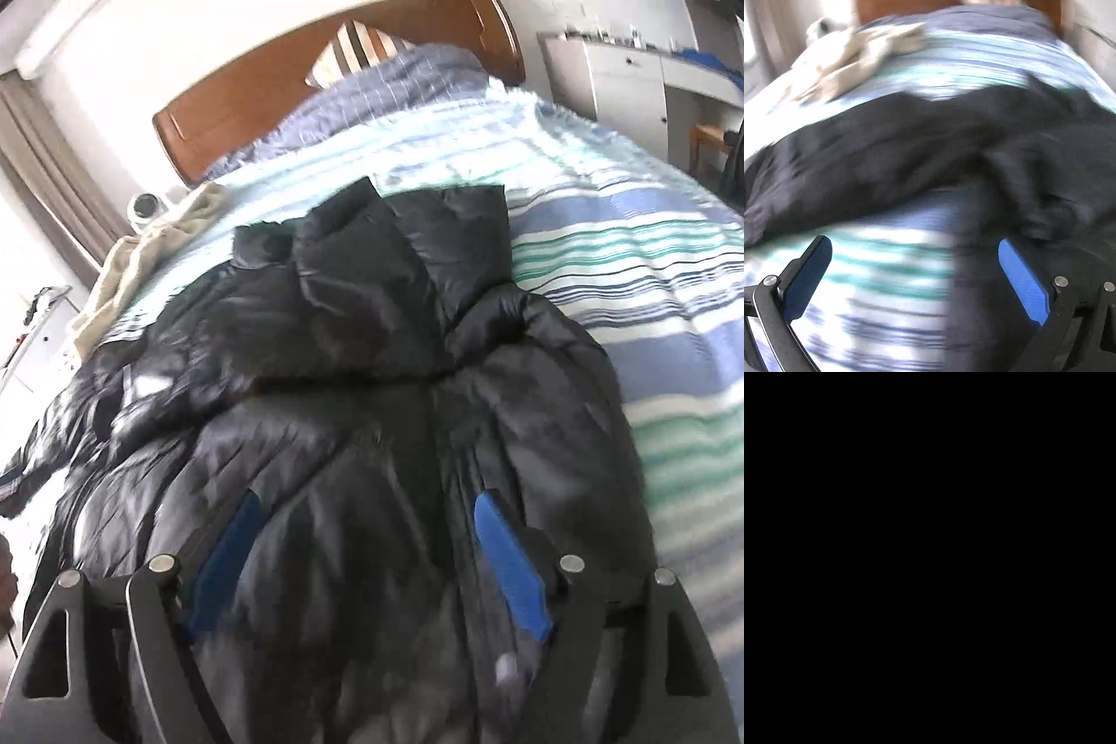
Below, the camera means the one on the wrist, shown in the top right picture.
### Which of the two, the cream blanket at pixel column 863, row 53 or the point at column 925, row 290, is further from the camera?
the cream blanket at pixel column 863, row 53

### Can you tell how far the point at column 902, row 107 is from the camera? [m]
around 0.283 m

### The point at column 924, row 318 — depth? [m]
around 0.147 m

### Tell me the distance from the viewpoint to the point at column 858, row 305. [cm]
around 15.0 cm

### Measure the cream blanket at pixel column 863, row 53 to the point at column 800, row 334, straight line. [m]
around 0.676 m

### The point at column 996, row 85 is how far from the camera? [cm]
around 38.7 cm

